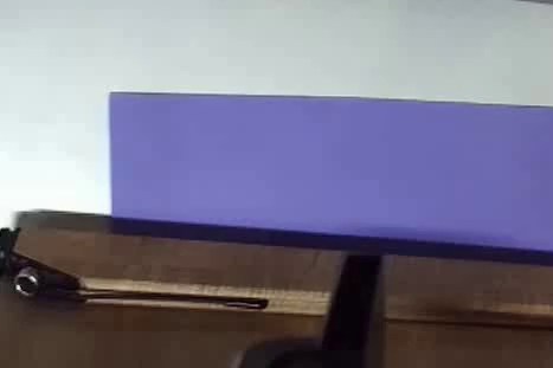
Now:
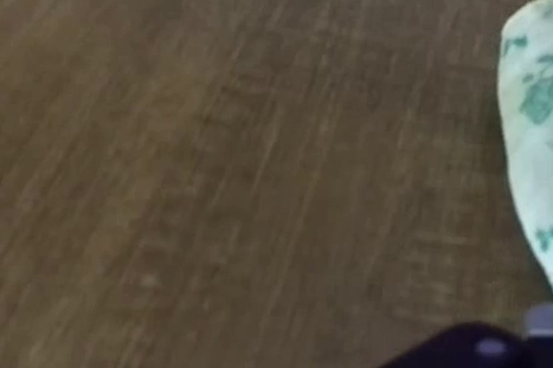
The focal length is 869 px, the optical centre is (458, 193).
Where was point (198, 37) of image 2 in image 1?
out of view
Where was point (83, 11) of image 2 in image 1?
out of view
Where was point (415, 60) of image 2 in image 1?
out of view
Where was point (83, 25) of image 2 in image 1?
out of view
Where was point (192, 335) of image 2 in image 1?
out of view
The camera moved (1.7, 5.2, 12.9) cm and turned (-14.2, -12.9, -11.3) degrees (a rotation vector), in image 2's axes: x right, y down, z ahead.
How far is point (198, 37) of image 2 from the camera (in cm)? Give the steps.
Match in image 1: out of view, so can't triangulate
Depth by eye ≈ 22.5 cm
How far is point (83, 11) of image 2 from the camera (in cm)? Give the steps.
Match in image 1: out of view, so can't triangulate
Depth by eye ≈ 22.2 cm
